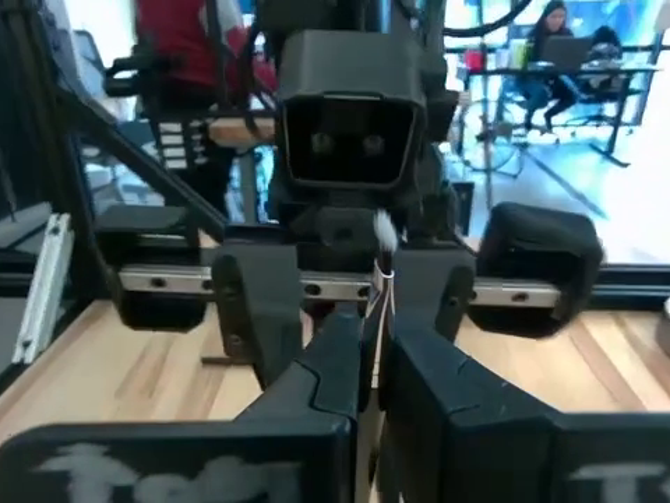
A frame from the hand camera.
Roughly how far is the spot at x=356, y=50 from the spot at x=599, y=139 in the actual scene, in inches? Return JSON. -> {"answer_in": 192.8}
Check which of the spot at x=147, y=99 and the spot at x=560, y=113 is farther from the camera. Return JSON. -> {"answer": "spot at x=560, y=113"}
farther from camera: the spot at x=356, y=50 than the spot at x=599, y=139? Return JSON. -> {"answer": false}
Please compute the straight-line distance between the spot at x=496, y=291 and the spot at x=147, y=99. Report lengths in inches. Return JSON. -> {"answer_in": 65.1}
How far into the scene is the spot at x=496, y=291, counting from the camera, in inches? Return JSON. -> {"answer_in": 6.9}
